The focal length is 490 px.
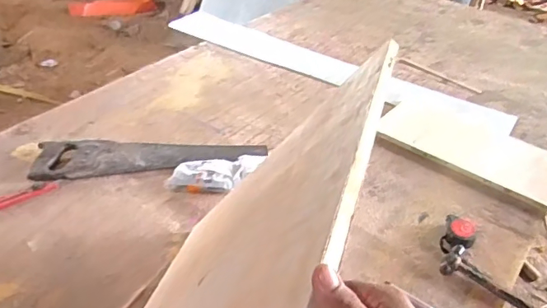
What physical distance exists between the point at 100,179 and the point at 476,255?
2.835ft

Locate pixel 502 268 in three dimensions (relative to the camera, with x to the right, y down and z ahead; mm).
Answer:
(480, 240, 960)

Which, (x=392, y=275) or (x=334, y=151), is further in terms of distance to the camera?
(x=392, y=275)

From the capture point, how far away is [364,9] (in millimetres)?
2108

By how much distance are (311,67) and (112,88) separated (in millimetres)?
645

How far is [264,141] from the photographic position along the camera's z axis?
4.335ft

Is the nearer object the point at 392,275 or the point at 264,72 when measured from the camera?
the point at 392,275

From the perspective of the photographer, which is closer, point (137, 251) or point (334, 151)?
point (334, 151)

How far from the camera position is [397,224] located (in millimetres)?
1060

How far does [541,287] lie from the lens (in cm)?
197.2

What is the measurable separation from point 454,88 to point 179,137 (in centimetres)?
90.3

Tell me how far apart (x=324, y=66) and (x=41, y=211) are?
995mm

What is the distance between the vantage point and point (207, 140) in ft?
4.384

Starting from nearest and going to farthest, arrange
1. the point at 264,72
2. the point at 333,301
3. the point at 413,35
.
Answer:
the point at 333,301, the point at 264,72, the point at 413,35

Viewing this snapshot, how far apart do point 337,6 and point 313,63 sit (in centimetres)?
53.1

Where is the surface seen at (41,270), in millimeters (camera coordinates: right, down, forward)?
(-431, 222, 991)

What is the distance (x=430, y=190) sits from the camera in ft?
3.794

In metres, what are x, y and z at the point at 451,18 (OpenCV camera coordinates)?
(0.771, -0.590, 2.074)

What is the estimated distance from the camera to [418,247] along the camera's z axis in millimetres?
1007

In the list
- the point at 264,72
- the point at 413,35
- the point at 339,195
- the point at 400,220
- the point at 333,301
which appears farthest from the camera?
the point at 413,35

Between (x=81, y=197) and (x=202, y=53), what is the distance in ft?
2.544

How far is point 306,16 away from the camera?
6.841 feet

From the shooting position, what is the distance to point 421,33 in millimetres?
1938
